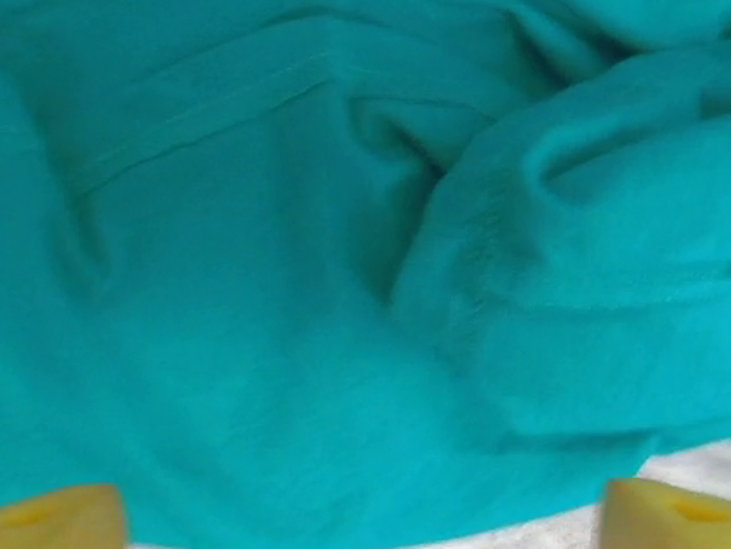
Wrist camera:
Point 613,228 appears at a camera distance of 14.1 cm.
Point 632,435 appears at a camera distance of 19.3 cm.
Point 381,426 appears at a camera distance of 17.8 cm.
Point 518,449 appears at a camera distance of 19.0 cm.
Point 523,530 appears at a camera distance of 20.4 cm.
